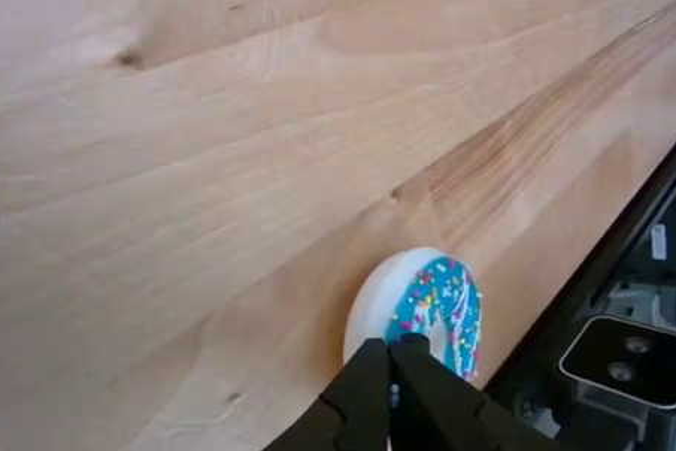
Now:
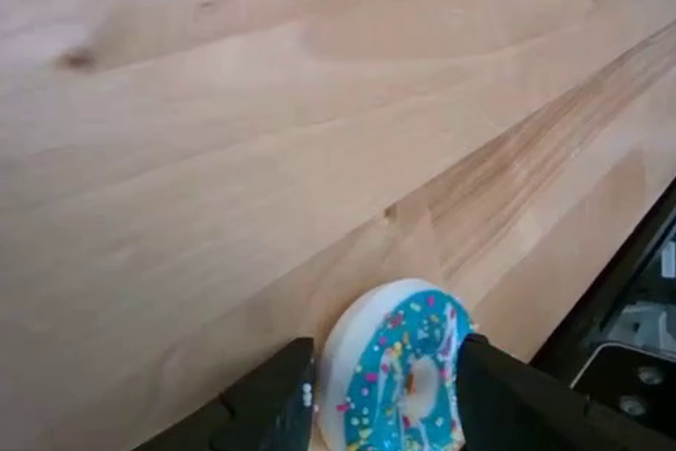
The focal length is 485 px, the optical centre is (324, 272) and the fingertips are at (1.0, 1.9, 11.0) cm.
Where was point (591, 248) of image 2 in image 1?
[582, 228]
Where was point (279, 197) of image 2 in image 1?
[298, 180]
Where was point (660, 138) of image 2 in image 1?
[648, 121]
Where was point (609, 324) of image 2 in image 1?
[600, 300]
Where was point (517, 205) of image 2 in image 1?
[511, 186]
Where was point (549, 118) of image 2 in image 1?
[541, 104]
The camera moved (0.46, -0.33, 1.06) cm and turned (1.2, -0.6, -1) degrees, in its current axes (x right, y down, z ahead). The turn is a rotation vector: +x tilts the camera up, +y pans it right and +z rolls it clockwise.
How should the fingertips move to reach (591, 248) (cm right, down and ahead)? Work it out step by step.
Same point in image 1: (582, 228)
Lens distortion: small
With the camera's turn undone = (582, 228) rotated by (-1.2, 0.6, 1) degrees = (589, 243)
Parallax in y = 243 - 248 = -5 px, too small to triangulate
Depth ~ 21.7 cm
Right of the camera = (x - centre x) * depth / focal length = (591 - 324) * 21.7 / 485 = 11.9 cm
Down from the camera = (y - centre y) * depth / focal length = (248 - 272) * 21.7 / 485 = -1.1 cm
Offset = (right, down, depth) - fingertips = (11.9, -1.1, 21.7) - (1.0, 1.9, 11.0) = (10.9, -3.0, 10.7) cm
Between the fingers? no
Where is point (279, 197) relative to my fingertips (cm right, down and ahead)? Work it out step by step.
Same point in image 1: (298, 180)
Lens distortion: small
With the camera's turn undone = (298, 180) rotated by (-1.2, 0.6, 1) degrees = (305, 190)
Parallax in x = 305 - 279 = 26 px
Pixels from centre = 305 - 324 = -19 px
Depth = (focal length * move right - pixels from centre * move ahead) / parallax = (485 * 0.46 - (-19) * 1.06) / 26 = (223.1 - (-20.14)) / 26 = 243.24 / 26 = 9.4 cm
Right of the camera = (x - centre x) * depth / focal length = (279 - 324) * 9.4 / 485 = -0.9 cm
Down from the camera = (y - centre y) * depth / focal length = (197 - 272) * 9.4 / 485 = -1.5 cm
Offset = (right, down, depth) - fingertips = (-0.9, -1.5, 9.4) - (1.0, 1.9, 11.0) = (-1.9, -3.4, -1.6) cm
Between the fingers? no
